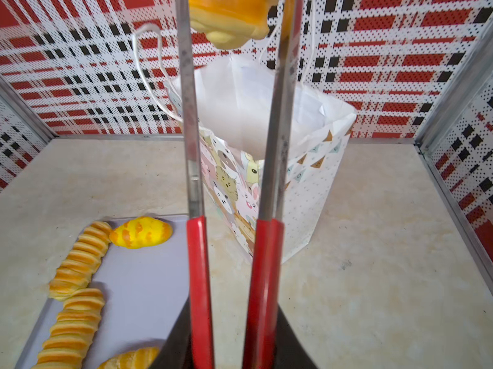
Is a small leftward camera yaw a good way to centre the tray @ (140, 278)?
Yes.
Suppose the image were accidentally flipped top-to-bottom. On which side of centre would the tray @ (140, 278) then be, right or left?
Left.
